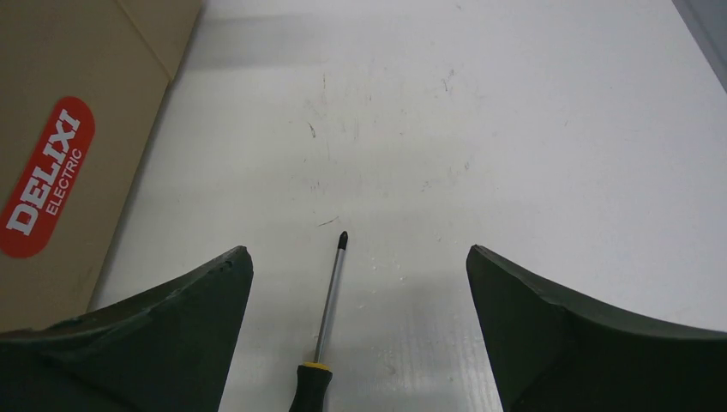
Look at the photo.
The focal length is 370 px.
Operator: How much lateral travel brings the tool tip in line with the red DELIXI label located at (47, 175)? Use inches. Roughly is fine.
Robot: Best guess: 6 in left.
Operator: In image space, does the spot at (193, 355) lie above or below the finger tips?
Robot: In the image, the spot at (193, 355) is below the finger tips.
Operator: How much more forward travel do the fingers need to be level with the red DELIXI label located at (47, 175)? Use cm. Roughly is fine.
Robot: Approx. 3 cm.
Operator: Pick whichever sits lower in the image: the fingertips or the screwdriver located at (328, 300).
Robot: In the image, the screwdriver located at (328, 300) appears lower than the fingertips.
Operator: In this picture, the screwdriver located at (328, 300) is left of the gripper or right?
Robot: Confirmed: left.
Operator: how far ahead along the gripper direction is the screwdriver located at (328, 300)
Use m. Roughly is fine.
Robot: Roughly 0.01 m ahead of the tips.
